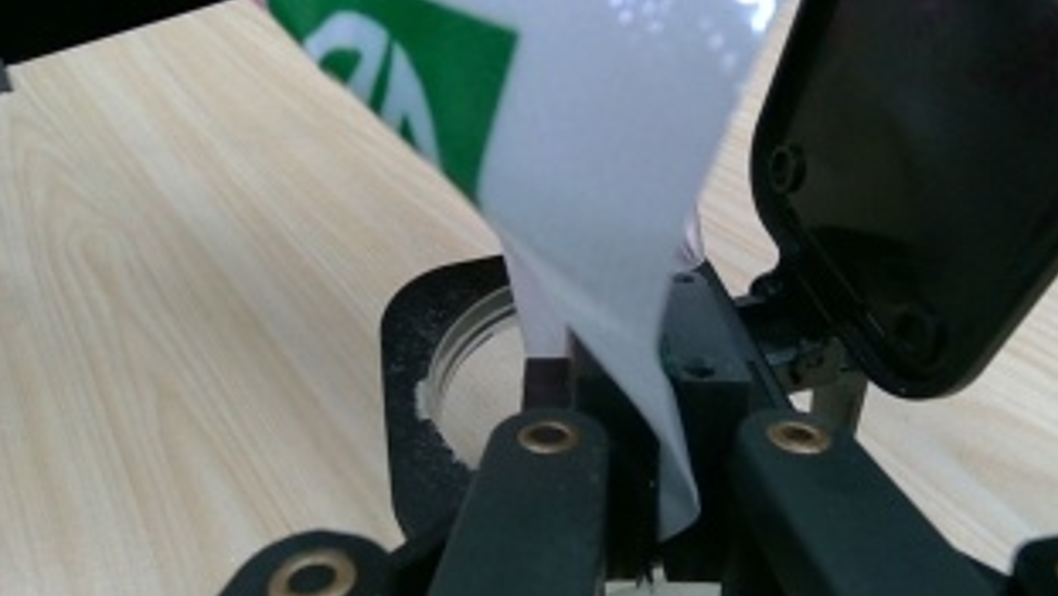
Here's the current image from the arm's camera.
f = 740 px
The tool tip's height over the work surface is 11.3 centimetres.
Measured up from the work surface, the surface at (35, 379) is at 0.0 centimetres.
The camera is 19.4 centimetres above the work surface.
